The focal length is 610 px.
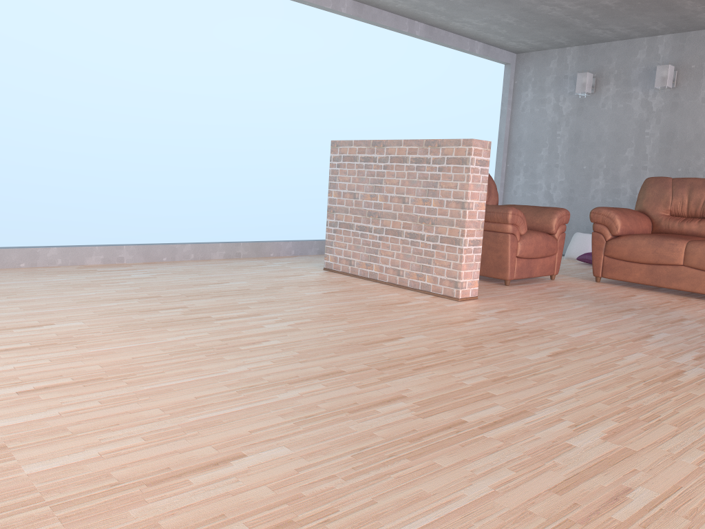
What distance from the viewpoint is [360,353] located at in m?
2.67

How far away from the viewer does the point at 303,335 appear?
2920 millimetres

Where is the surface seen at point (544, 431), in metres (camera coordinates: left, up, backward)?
(-0.61, -0.53, -1.92)

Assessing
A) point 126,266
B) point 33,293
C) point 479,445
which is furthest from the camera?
point 126,266

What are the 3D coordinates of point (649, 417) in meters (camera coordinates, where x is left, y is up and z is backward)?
(-1.03, -0.53, -2.11)

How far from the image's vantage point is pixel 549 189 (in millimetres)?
7509

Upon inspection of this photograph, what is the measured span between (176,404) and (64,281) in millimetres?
2335

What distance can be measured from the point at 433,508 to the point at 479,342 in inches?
64.3

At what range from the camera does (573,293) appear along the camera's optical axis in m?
4.66

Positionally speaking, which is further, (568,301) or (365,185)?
(365,185)

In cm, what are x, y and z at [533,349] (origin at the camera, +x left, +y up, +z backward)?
(-87, -41, -292)

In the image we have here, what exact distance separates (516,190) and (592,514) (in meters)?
6.78

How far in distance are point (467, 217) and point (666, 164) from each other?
12.1ft

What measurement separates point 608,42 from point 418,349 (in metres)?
5.64

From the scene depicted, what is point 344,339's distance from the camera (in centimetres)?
288

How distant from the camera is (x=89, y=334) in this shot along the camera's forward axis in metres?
2.71

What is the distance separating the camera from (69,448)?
63.5 inches

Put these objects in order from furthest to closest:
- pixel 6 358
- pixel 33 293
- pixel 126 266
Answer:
pixel 126 266 > pixel 33 293 > pixel 6 358

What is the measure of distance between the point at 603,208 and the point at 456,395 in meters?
3.65

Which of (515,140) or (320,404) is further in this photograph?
(515,140)

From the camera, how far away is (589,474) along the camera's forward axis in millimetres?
1646

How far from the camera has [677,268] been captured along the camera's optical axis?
15.8 ft

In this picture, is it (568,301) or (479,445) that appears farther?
(568,301)
